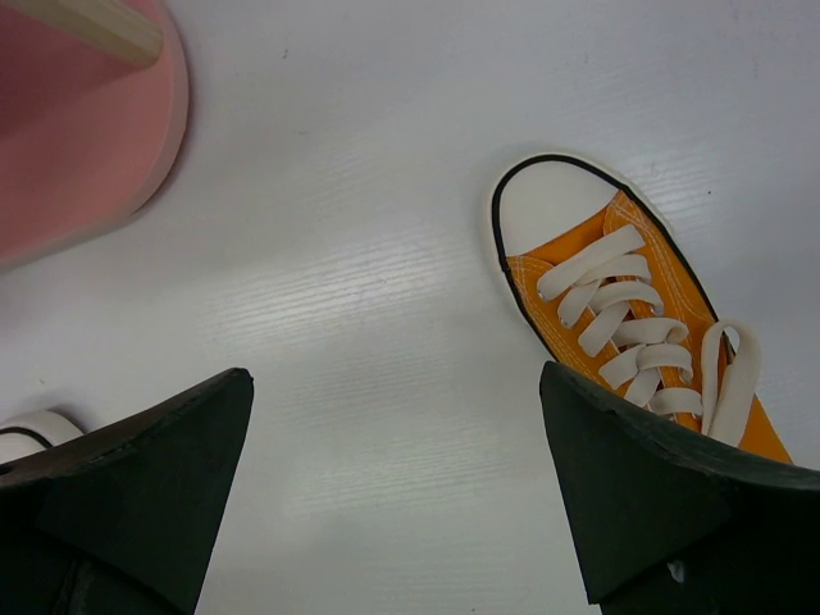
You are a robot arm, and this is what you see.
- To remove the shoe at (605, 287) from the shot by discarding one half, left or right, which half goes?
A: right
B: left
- A
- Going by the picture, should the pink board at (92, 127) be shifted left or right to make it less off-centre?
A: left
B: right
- B
